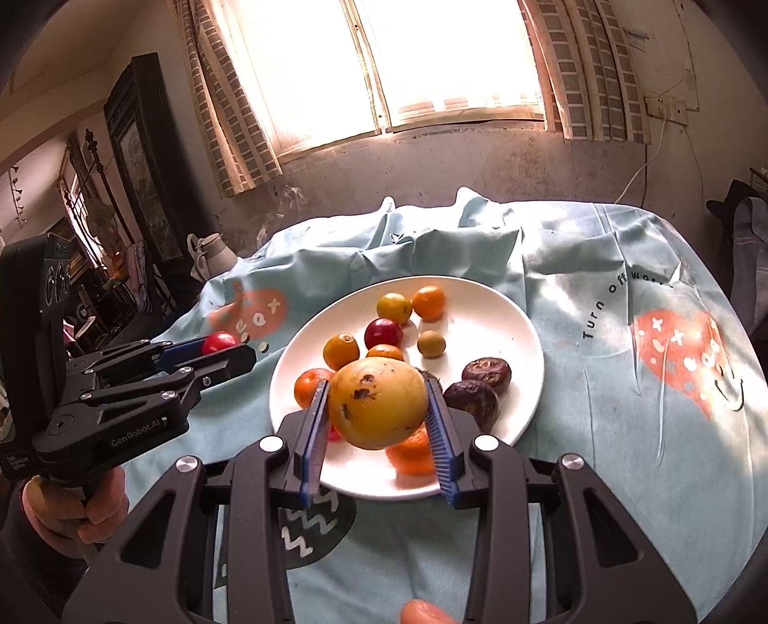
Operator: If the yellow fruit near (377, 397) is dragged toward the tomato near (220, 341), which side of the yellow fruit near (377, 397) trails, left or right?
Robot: Right.
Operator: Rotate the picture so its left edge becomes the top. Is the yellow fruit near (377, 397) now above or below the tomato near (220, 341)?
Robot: Below.
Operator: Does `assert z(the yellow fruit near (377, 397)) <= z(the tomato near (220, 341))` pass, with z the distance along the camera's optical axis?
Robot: Yes.
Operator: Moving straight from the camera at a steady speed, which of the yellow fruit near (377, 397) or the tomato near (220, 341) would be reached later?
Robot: The tomato.
